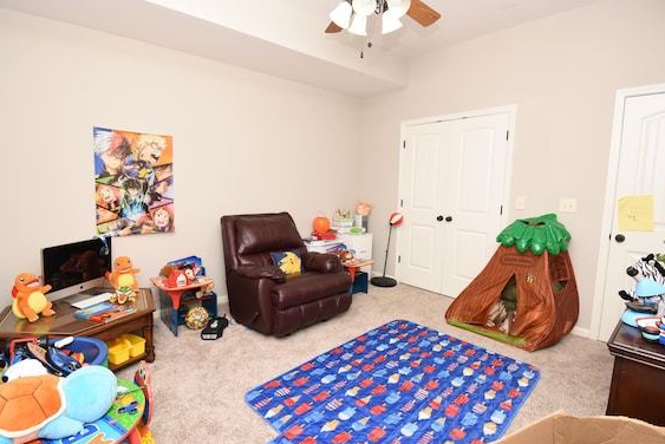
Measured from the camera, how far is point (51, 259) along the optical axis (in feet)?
7.21

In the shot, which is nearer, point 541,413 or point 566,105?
point 541,413

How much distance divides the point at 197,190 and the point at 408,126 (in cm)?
262

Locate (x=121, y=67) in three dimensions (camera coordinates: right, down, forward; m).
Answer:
(-1.77, -1.29, 2.85)

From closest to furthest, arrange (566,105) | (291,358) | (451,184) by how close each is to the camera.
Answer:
1. (291,358)
2. (566,105)
3. (451,184)

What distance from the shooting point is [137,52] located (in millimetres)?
2930

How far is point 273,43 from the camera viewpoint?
297 cm

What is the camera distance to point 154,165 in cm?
308

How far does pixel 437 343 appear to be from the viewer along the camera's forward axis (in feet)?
9.41

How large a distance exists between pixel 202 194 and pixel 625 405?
3.40 meters

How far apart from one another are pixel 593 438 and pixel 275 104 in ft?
12.6

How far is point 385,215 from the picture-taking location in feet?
15.4

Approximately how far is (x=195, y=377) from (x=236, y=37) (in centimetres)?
263

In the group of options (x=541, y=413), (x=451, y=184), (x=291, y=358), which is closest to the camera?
(x=541, y=413)

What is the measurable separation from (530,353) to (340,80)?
332cm

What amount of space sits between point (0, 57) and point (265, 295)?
2.50m

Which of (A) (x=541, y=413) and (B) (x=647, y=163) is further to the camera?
(B) (x=647, y=163)

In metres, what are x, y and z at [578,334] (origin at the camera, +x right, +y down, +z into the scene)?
(2.20, 1.01, 3.13)

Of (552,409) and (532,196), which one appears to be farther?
(532,196)

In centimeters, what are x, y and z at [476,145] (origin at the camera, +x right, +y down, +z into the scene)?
(154, -81, 372)

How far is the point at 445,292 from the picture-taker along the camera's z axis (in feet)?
13.4

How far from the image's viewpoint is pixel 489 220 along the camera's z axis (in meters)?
3.68

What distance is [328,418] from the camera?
1.91 metres
